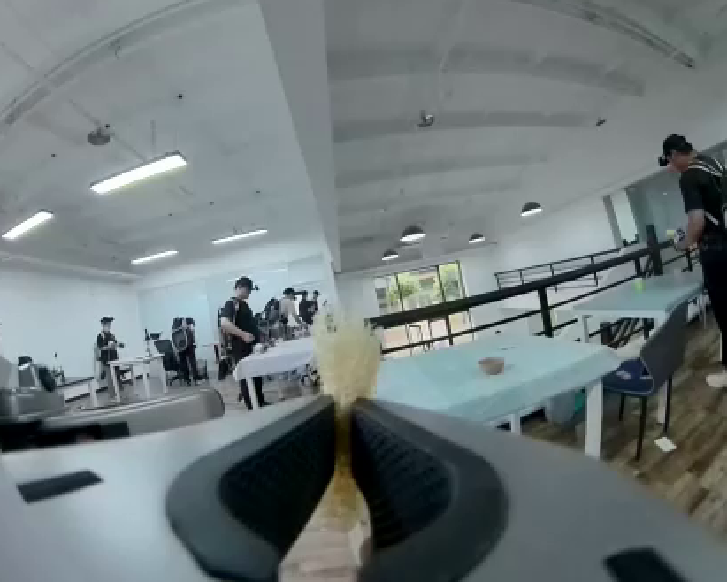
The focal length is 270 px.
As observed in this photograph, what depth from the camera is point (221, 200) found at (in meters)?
4.59

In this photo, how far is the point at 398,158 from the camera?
457.9 centimetres

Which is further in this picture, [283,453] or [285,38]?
[285,38]

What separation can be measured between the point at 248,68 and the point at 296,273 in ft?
13.45

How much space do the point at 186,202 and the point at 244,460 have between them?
219.20 inches

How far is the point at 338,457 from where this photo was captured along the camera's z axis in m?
0.11

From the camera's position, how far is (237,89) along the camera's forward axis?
2.26 meters

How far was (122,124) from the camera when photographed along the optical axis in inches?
79.41

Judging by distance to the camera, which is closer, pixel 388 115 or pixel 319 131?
pixel 319 131

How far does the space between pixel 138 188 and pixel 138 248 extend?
232.5cm

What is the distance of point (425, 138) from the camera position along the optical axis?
409.9 centimetres

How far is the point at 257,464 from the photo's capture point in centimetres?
6.6

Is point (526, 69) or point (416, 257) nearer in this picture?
point (526, 69)

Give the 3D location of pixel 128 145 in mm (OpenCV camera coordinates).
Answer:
(-2948, -1782, 2367)

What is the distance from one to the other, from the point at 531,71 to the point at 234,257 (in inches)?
245.27

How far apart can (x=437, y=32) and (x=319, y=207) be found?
2229 millimetres

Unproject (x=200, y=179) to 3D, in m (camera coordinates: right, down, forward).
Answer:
(-2.647, -1.794, 3.698)

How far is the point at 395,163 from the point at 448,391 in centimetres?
474.7

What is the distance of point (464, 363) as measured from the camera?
1241mm

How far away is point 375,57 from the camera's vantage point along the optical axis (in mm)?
2226

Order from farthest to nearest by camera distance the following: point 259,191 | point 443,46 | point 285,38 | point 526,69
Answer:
point 259,191 → point 526,69 → point 443,46 → point 285,38

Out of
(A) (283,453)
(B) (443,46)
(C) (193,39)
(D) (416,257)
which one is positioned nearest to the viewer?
(A) (283,453)

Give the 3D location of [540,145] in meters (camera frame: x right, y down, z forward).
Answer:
(3.888, -3.069, 4.761)
